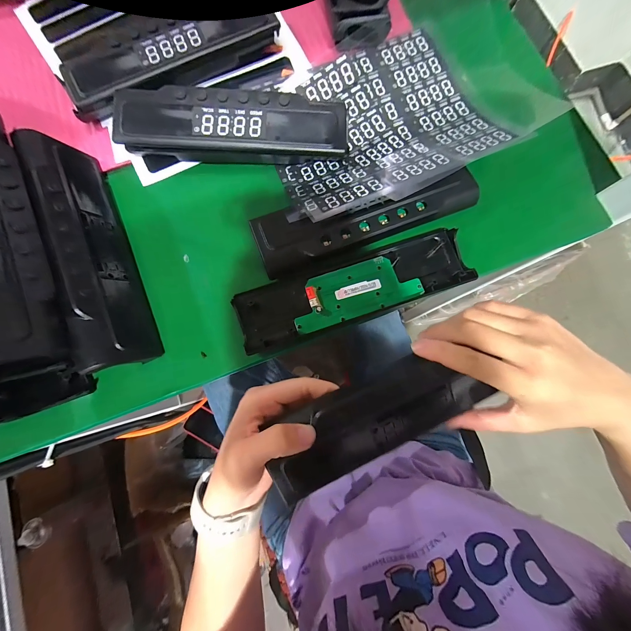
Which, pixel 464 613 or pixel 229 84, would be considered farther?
pixel 229 84

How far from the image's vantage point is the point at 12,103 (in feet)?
1.046

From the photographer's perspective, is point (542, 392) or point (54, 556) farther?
point (54, 556)

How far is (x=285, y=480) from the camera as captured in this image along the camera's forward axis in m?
0.204

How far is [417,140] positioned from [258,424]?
0.354 metres

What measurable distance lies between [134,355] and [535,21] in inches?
80.92

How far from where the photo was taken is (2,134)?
0.243 m

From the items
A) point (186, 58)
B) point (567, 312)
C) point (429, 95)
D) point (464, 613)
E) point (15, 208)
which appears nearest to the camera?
point (464, 613)

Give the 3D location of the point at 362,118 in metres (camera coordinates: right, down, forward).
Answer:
(0.058, -0.241, 0.328)

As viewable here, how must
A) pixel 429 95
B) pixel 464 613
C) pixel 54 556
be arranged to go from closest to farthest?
1. pixel 464 613
2. pixel 429 95
3. pixel 54 556

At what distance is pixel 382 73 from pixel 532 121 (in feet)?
0.606

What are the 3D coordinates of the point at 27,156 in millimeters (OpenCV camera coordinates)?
(-266, -147, 247)

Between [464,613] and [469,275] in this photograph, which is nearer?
[464,613]

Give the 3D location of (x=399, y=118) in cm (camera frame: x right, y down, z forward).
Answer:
(10.4, -24.2, 32.9)

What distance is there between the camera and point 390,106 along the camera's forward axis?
0.330 m

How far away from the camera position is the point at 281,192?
1.014 ft

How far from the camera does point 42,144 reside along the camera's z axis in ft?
0.853

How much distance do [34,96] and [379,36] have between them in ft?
1.389

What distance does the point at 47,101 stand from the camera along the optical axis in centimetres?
32.4

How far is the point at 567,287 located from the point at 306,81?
1.306 meters

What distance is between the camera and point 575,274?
41.83 inches

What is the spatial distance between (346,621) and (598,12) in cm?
201.5

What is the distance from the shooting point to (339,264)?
11.41 inches
